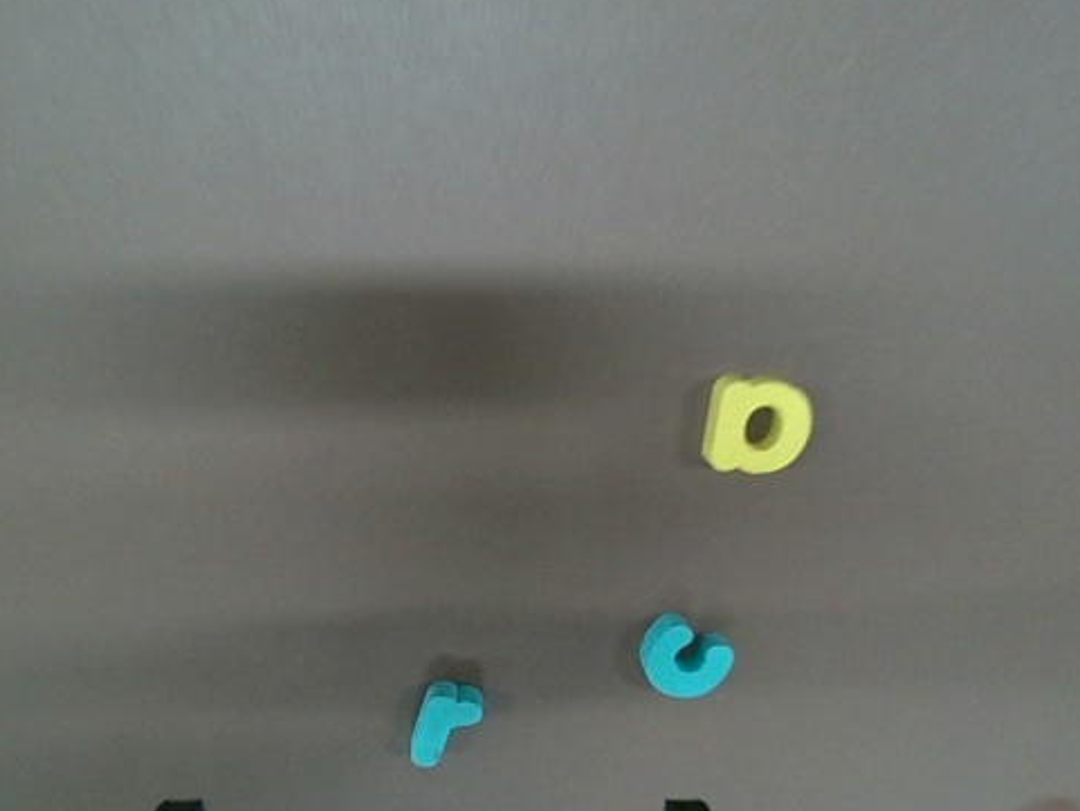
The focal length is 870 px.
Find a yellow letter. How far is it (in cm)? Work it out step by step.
Location: (739, 396)
Edges: (707, 421), (810, 429)
Size in pixels = sqrt((810 - 707)^2 + (429 - 421)^2) = 103 px
True size: about 2.7 cm
Distance from the camera = focal length * true size / size in pixels = 870 * 2.7 / 103 = 22.8 cm
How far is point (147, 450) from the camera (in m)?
0.219
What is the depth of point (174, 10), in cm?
18.5
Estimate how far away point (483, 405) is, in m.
0.221
